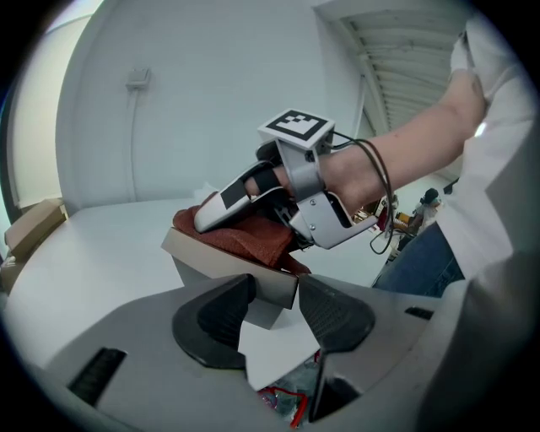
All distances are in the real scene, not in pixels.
Length of the straight line joining the spot at pixel (284,322) and the spot at pixel (193,227)? Reply in plain English.
Answer: Measured point to point, the spot at pixel (284,322) and the spot at pixel (193,227) are 20.7 centimetres apart.
Length of the straight line joining the spot at pixel (337,291) and the spot at pixel (380,261)? Reply in plain English.
Answer: Measured point to point, the spot at pixel (337,291) and the spot at pixel (380,261) are 43.8 centimetres apart.
Length of the straight line joining the spot at pixel (212,290) and the spot at pixel (343,216)? Reply in plain English.
Answer: Measured point to point, the spot at pixel (212,290) and the spot at pixel (343,216) are 11.8 centimetres apart.
If you measured from the camera, would the spot at pixel (284,322) or the spot at pixel (212,290) be closer? Reply in plain English.
Answer: Out of the spot at pixel (284,322) and the spot at pixel (212,290), closest to the camera is the spot at pixel (212,290).
Give the depth of the spot at pixel (380,261) relative to the camera. Reply in plain English.
Answer: The z-distance from the camera to the spot at pixel (380,261) is 33.1 centimetres.
Tell me the distance from the camera to the spot at pixel (337,291). Reply in plain English.
Answer: In camera coordinates, the spot at pixel (337,291) has a depth of 6.0 centimetres.
Is the spot at pixel (193,227) at a shallower depth than the spot at pixel (343,216)? Write 1 for yes and 0 for no.
Answer: 0
